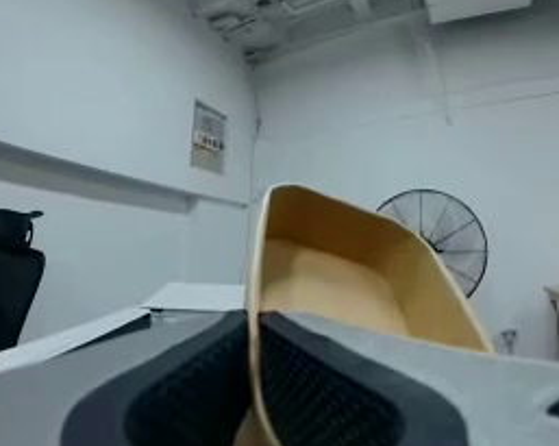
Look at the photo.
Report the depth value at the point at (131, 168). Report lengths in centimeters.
192.7 cm, roughly.

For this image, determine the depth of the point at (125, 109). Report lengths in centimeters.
Around 184.1 cm.

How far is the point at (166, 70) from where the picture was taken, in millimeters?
2131 mm from the camera.

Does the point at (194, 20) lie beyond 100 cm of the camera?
yep

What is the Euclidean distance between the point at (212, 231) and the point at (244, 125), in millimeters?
Roughly 1128 mm.

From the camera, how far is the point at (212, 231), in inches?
110.2 in or so.

